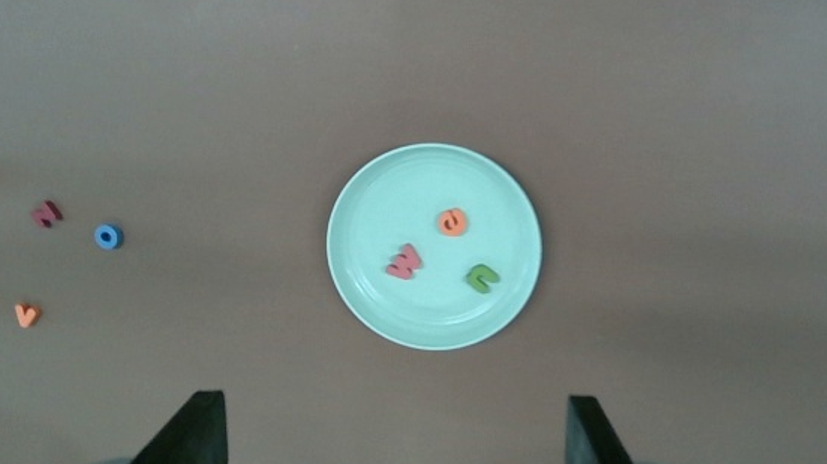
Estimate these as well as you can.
the blue plate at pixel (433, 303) forward distance from tips along the gripper's pointing direction: 0.39 m
